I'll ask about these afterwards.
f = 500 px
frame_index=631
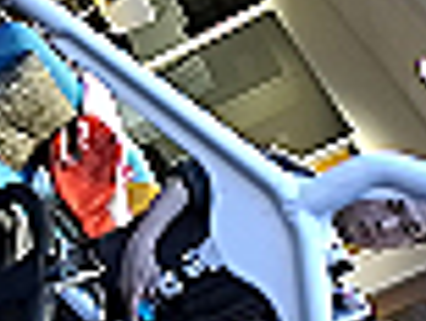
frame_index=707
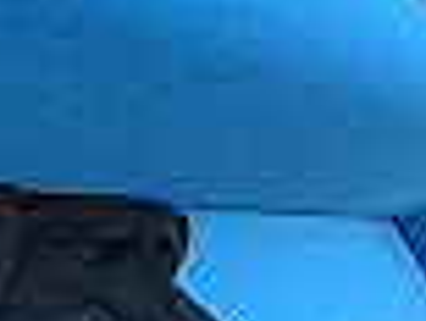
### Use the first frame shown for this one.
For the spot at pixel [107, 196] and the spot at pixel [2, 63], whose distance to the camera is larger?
the spot at pixel [107, 196]

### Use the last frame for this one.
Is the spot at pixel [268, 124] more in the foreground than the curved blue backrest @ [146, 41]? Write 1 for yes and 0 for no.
0

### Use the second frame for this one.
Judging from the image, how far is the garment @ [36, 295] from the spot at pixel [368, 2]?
about 0.37 m

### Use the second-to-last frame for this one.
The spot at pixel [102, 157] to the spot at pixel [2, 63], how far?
about 0.53 m

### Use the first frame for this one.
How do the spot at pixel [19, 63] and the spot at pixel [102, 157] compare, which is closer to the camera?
the spot at pixel [19, 63]

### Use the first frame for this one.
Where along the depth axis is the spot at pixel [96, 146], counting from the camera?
about 1.95 m

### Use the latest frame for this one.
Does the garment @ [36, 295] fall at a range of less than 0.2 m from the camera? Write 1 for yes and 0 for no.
0

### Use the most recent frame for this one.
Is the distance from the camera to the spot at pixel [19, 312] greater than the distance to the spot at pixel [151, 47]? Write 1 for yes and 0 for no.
1

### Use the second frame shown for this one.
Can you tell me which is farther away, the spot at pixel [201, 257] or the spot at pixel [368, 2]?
the spot at pixel [201, 257]

